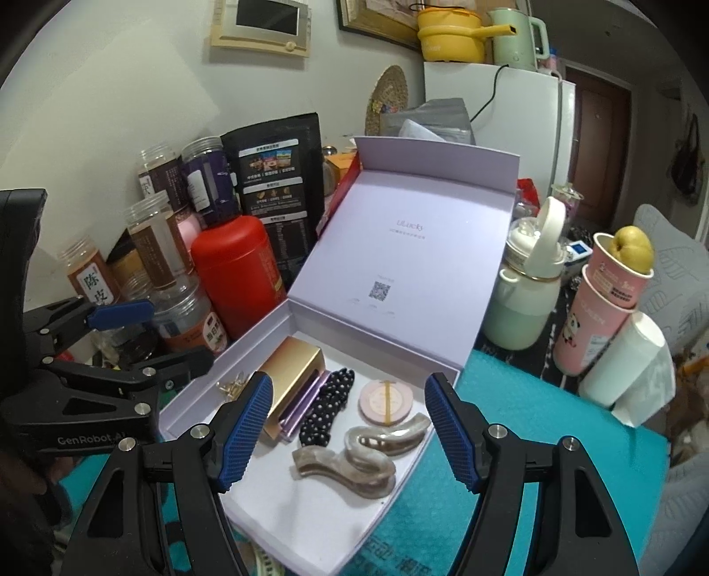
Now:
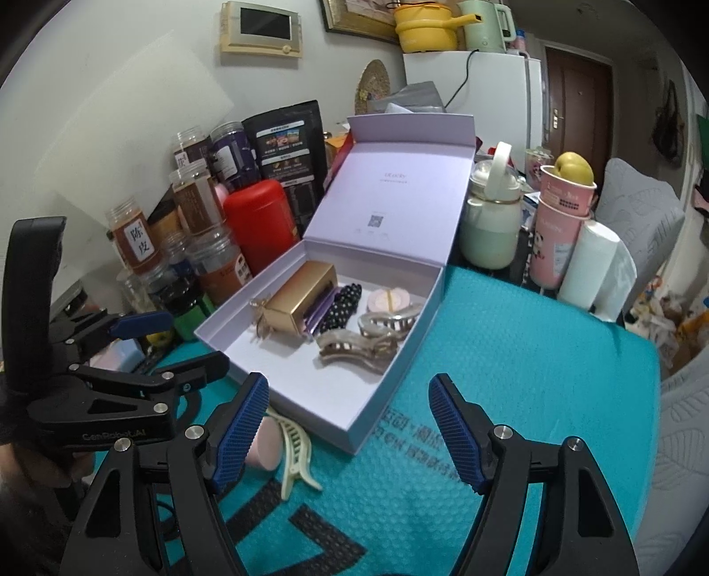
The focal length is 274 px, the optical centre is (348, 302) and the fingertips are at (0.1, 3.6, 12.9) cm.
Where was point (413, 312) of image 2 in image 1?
[415, 426]
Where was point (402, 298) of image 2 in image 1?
[403, 398]
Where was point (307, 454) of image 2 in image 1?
out of view
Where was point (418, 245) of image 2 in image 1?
[431, 335]
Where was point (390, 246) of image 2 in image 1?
[396, 331]
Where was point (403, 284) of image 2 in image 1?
[407, 376]
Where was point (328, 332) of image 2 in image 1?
[307, 450]
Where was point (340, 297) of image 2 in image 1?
[326, 393]
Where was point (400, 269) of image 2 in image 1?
[406, 360]
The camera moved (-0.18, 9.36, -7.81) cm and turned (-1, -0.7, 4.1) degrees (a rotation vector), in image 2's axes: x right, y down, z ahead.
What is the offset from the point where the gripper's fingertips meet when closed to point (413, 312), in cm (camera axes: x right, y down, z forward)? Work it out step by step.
In image 1: (415, 426)
Lens distortion: too large to triangulate
Depth by eye ≈ 29.5 cm
Right of the camera ≈ 7.2 cm
Down from the camera ≈ 1.1 cm
Offset = (right, down, depth) − fingertips = (7.2, 1.1, 29.5) − (0.1, 3.6, 12.9) = (7.1, -2.5, 16.6) cm
If I closed now, would that point be between the fingertips? no
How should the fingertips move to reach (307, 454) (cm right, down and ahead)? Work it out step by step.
In image 1: out of view, so can't triangulate
Depth by eye ≈ 21.4 cm
Right of the camera ≈ -3.6 cm
Down from the camera ≈ 13.5 cm
Offset = (right, down, depth) − fingertips = (-3.6, 13.5, 21.4) − (0.1, 3.6, 12.9) = (-3.7, 9.9, 8.5) cm
If I closed now, would that point be between the fingertips? no
